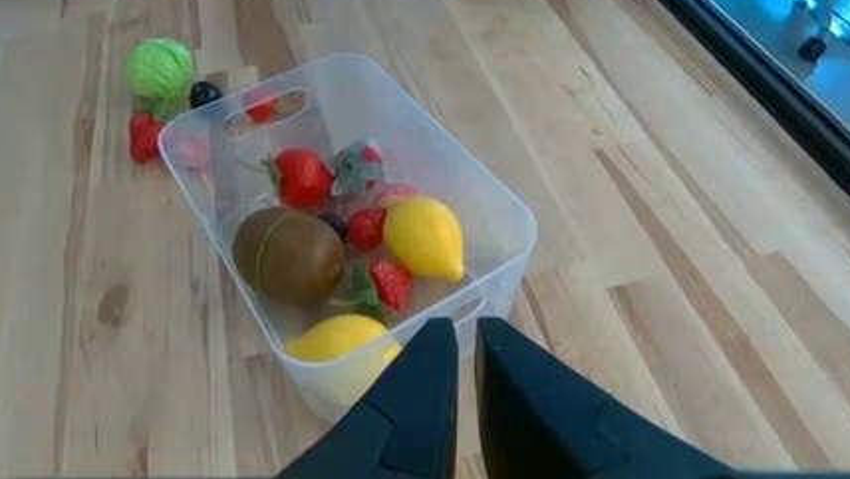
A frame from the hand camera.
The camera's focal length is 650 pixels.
- If the goal is to get the brown oval toy farther from the photo's vertical midline, should I tap its right or left side?
Options: left | right
- right
- If I nudge the yellow lemon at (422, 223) closer to the brown oval toy, which way does it travel in the photo, left or right?
Options: left | right
- left
